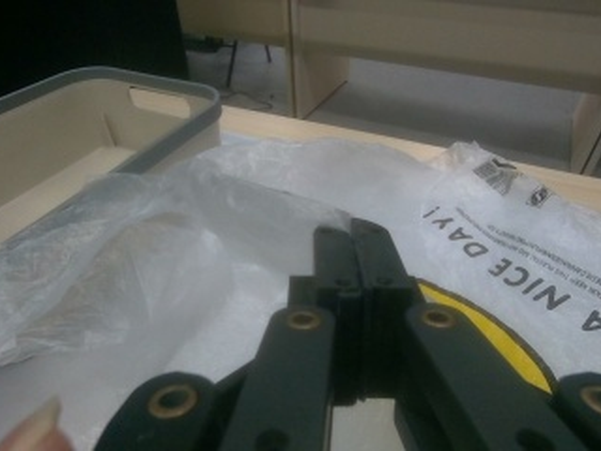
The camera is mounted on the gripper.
checking depth order, the spot at pixel [115, 399] or the spot at pixel [391, 205] nearer the camera?
Answer:
the spot at pixel [115, 399]
When you look at this photo, can you tell me which of the two, the spot at pixel [0, 260] or the spot at pixel [577, 186], is positioned farther away from the camera that took it?
Answer:
the spot at pixel [577, 186]
Range to the spot at pixel [434, 186] in cm? A rough figure will do.
Answer:
34cm
Which is farther out, the spot at pixel [98, 34] or the spot at pixel [102, 91]?
Answer:
the spot at pixel [98, 34]
